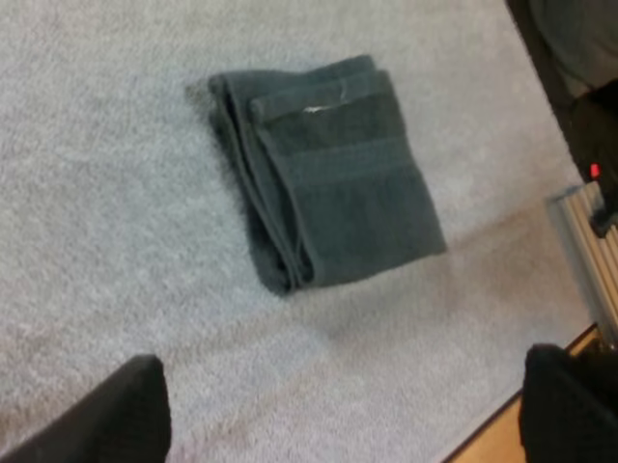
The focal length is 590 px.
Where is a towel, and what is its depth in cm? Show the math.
Pixel: (314, 140)
Edges: (296, 74), (357, 280)
Apparent size = √((357 - 296)² + (280 - 74)²) = 215 px
Actual size ≈ 14.4 cm
Distance from the camera = focal length · actual size / apparent size = 590 · 14.4 / 215 = 39.5 cm
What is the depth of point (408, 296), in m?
0.423
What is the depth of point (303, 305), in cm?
36.1
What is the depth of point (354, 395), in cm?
36.9
